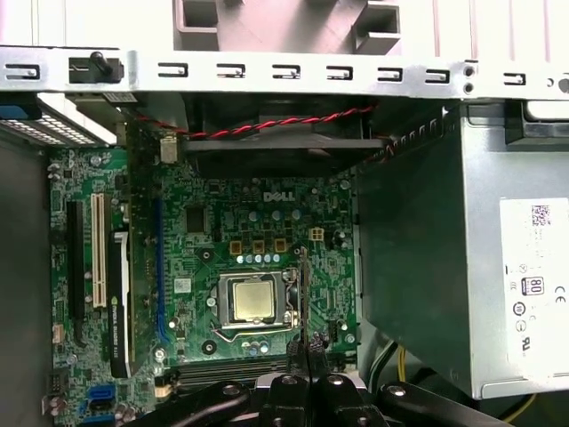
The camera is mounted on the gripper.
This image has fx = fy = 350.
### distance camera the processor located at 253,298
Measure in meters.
0.286 meters

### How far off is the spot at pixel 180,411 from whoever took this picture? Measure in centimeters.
9.6 centimeters

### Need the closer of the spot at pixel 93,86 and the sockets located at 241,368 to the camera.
The spot at pixel 93,86

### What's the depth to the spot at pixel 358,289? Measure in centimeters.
31.0 centimeters

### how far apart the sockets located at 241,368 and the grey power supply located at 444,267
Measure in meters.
0.185 meters

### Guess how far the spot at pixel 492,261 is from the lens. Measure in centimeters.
16.7 centimeters

